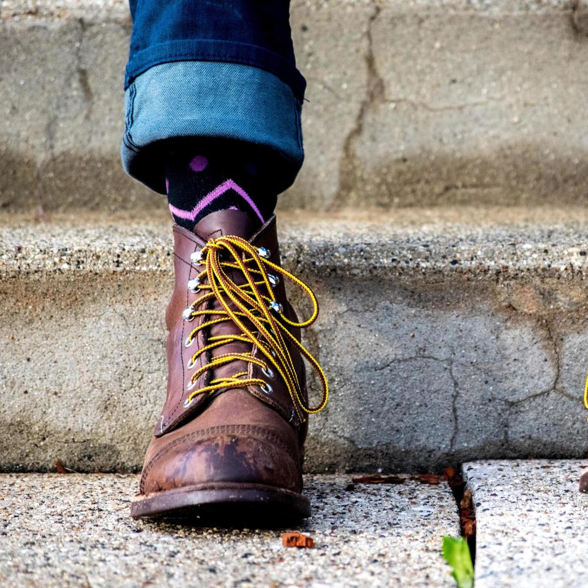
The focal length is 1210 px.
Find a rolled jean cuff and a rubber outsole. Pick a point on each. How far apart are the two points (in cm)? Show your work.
Rolled jean cuff: pixel (210, 116), depth: about 81.3 cm
Rubber outsole: pixel (224, 505), depth: about 74.2 cm
Gap across the image: about 25.1 cm
Depth gap = 81.3 - 74.2 = 7.1 cm
Straight-line distance = sqrt(gap across the image^2 + depth gap^2) = sqrt(25.1^2 + 7.1^2) = 26.1 cm
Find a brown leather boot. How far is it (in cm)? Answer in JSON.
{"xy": [231, 381], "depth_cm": 79.6}
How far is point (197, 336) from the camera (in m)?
0.822
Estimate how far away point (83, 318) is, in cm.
92.5
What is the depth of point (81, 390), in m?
0.929
